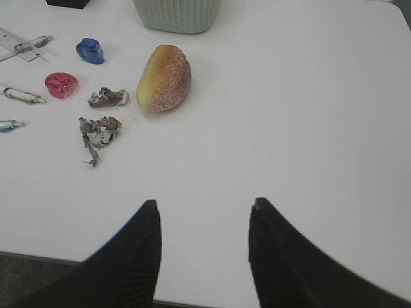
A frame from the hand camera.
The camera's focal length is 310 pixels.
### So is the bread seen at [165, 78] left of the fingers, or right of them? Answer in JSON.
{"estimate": "left"}

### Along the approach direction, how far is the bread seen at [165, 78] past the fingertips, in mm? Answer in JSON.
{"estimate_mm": 303}

